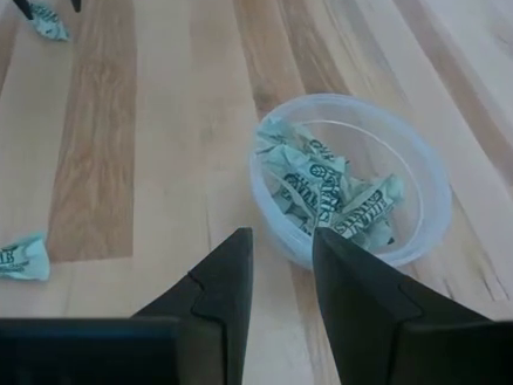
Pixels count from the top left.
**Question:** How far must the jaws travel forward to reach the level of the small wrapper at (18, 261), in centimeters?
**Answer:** 6.7

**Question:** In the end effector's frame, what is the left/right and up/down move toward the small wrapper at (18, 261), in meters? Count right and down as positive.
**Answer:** -0.126, 0.051

